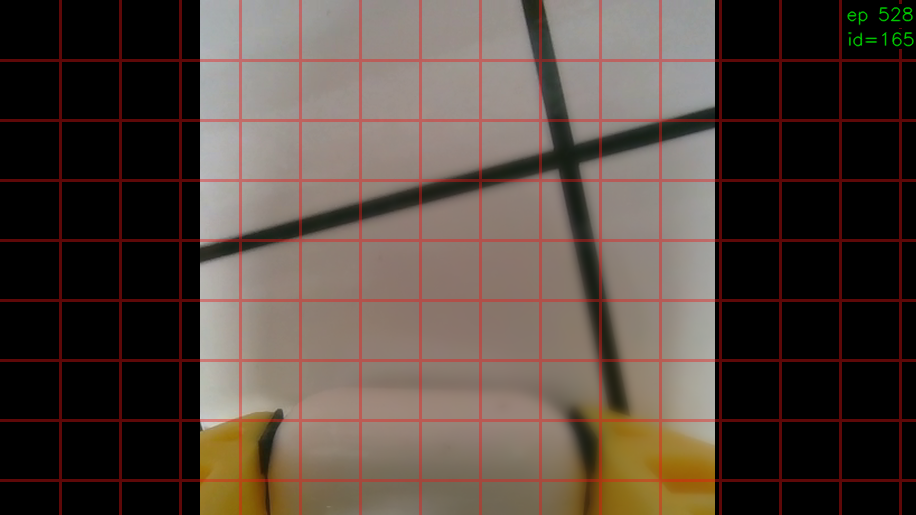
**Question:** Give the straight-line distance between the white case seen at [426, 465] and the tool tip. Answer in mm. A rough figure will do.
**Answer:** roughly 19mm

